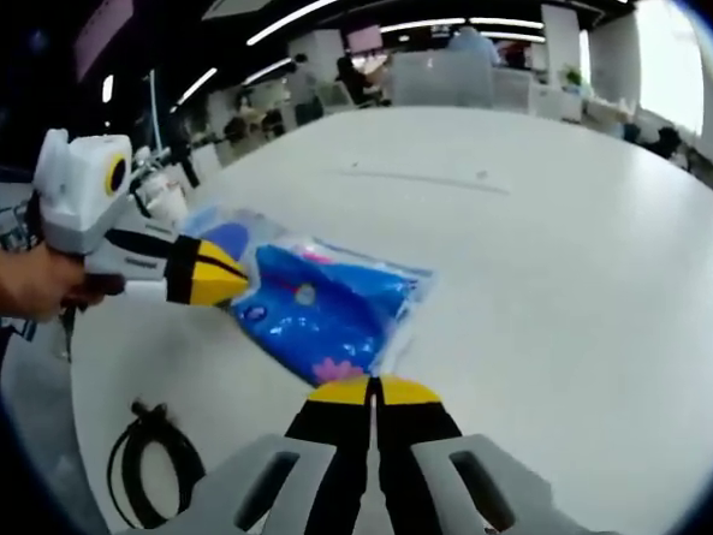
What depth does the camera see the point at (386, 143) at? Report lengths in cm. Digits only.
45.3
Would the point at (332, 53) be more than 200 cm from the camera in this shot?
Yes
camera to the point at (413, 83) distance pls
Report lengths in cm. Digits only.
89.8
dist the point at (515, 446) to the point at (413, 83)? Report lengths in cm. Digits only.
123.0
